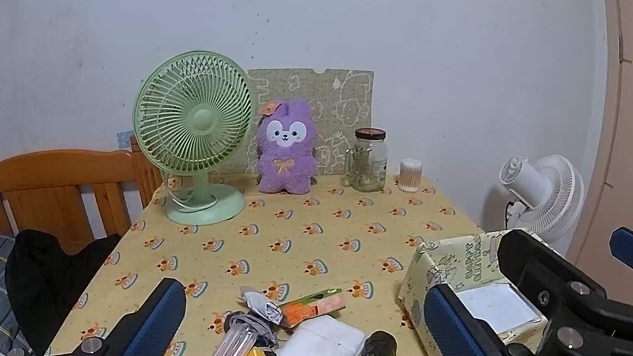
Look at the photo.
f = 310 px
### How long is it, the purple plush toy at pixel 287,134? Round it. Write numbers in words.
Twenty-two centimetres

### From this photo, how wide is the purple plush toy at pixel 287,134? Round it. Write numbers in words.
Twelve centimetres

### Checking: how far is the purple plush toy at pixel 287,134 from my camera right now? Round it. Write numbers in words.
Sixty-eight centimetres

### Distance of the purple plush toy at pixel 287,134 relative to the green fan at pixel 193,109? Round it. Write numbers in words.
Twenty-seven centimetres

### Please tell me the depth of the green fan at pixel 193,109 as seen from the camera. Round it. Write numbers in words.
Forty-five centimetres

